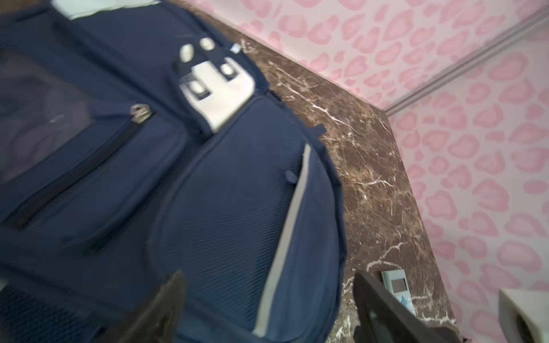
Determine whether the spot at (149,88) is positioned at a distance of less than 310 mm from the camera. Return a boolean.
=> True
Determine whether the spot at (63,16) is positioned at a distance of less than 400 mm from the camera. Return a boolean.
=> True
Determine whether the pale teal calculator at (398,288) is positioned at a distance of less than 700 mm from the camera. Return a boolean.
=> True
Determine whether the spot at (192,71) is positioned at a distance of less than 100 mm from the camera. Return a boolean.
=> False
Determine whether the spot at (272,131) is positioned at a distance of less than 190 mm from the camera. Return a boolean.
=> False
Determine whether the spot at (198,64) is positioned at a distance of less than 400 mm from the camera. Return a boolean.
=> True
Depth of the spot at (312,50) from the viewer? No need to be exact.
=> 543 mm
